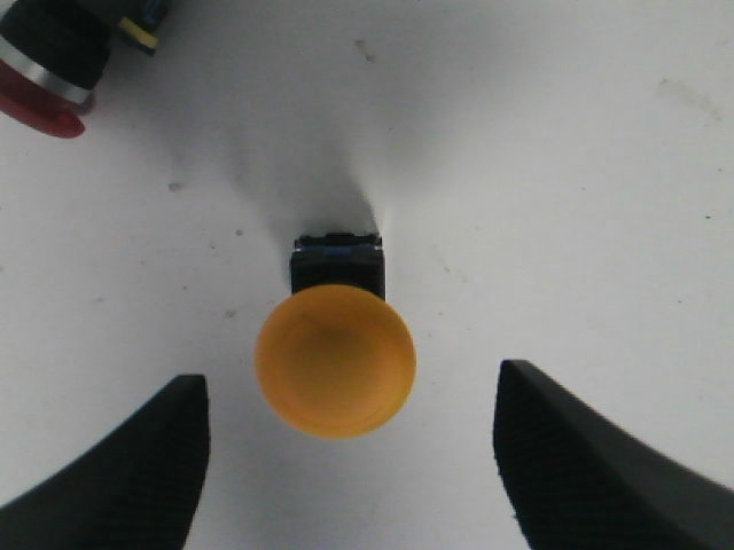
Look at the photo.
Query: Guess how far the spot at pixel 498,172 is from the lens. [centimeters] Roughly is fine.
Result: 20 centimeters
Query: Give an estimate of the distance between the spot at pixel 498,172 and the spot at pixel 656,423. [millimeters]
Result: 118 millimeters
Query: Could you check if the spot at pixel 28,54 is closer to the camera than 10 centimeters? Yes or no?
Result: no
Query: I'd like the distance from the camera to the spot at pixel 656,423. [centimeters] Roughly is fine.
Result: 22 centimeters
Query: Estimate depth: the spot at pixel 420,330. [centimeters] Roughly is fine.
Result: 21 centimeters
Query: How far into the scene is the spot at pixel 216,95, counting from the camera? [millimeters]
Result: 194 millimeters
